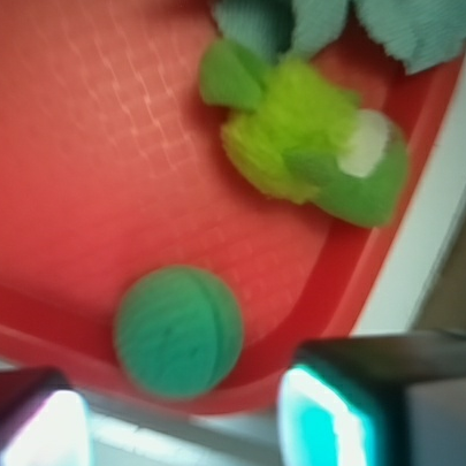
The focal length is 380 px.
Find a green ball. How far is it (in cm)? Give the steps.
Location: (177, 319)
Edges: (178, 266), (178, 398)
Apparent size = 398 − 266 = 132 px
Physical size ≈ 4.2 cm
Distance = focal length × physical size / apparent size = 380 × 4.2 / 132 = 12.1 cm
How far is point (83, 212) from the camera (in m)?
0.13
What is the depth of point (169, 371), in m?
0.12
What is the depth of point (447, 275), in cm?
15.7
